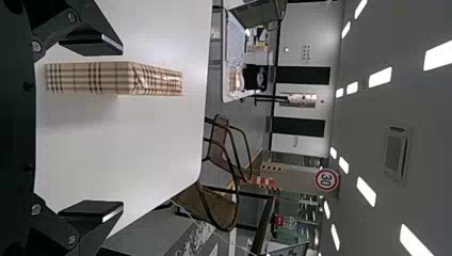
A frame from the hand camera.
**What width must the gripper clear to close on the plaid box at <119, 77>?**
2.8 cm

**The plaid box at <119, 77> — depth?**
21.0 cm

